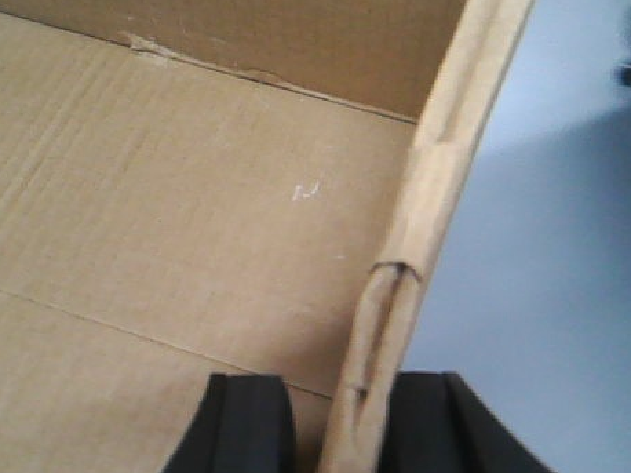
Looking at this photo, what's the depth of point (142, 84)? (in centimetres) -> About 34.5 centimetres.
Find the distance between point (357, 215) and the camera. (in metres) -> About 0.310 metres.
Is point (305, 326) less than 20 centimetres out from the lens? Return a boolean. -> False
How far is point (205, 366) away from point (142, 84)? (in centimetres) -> About 15.1 centimetres.
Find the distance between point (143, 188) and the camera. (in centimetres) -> About 32.0 centimetres.
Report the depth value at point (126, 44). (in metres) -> About 0.356 metres.
